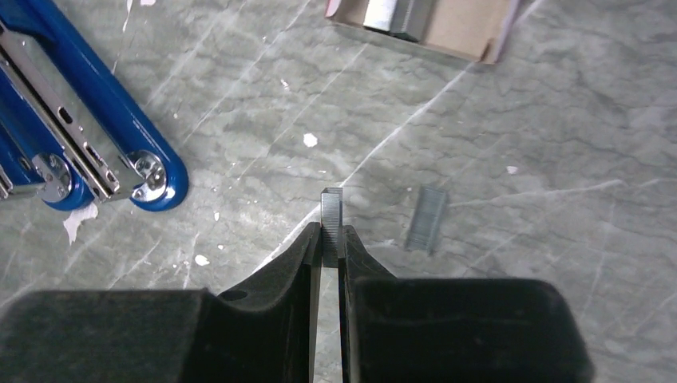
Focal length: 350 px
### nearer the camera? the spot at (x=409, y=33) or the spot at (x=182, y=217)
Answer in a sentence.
The nearer one is the spot at (x=409, y=33).

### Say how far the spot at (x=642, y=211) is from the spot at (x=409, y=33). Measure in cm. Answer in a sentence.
My estimate is 13.2 cm.

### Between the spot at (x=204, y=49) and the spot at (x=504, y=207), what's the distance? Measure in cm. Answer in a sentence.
My estimate is 16.9 cm.

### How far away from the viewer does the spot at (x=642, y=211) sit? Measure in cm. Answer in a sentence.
The camera is 15.5 cm from the spot at (x=642, y=211).

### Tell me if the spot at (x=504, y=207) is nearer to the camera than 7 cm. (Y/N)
N

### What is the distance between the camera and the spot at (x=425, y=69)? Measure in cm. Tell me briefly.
Close to 16.1 cm.

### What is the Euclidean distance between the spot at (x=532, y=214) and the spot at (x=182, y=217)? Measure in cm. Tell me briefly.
Roughly 18.4 cm in a straight line.

